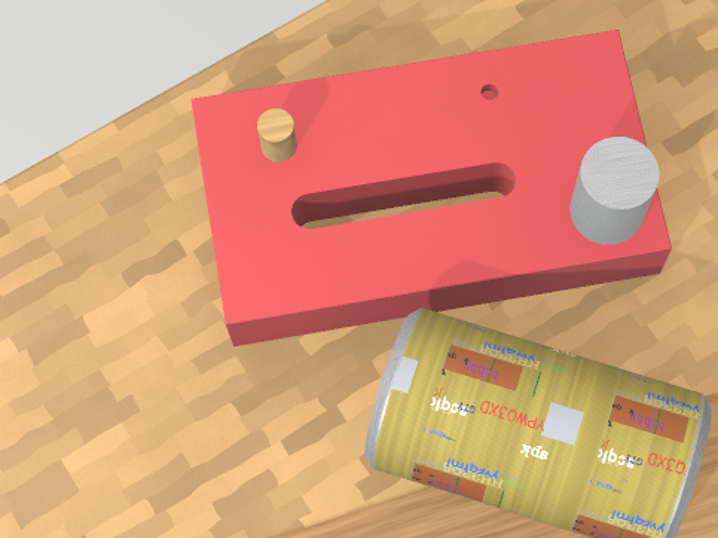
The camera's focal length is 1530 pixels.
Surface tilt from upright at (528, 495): 28°
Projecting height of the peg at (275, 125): 2.0cm
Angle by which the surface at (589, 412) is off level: 8°
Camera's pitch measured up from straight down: 20°
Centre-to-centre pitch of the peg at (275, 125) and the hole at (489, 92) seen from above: 9.1cm
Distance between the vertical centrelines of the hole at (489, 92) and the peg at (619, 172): 7.1cm
